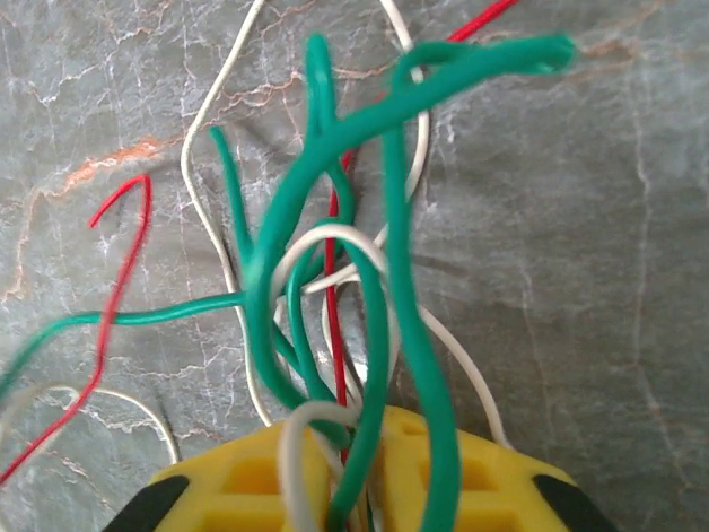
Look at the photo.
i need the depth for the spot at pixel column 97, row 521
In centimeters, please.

Around 16.3 centimeters.

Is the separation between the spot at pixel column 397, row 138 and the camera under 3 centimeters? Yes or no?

No

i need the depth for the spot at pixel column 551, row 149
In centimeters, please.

7.1 centimeters from the camera.

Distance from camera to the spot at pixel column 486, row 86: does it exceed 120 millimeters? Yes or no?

No

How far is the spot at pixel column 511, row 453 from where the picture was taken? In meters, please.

Its depth is about 0.070 meters.

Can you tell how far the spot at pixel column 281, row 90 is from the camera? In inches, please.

Estimated at 3.9 inches.

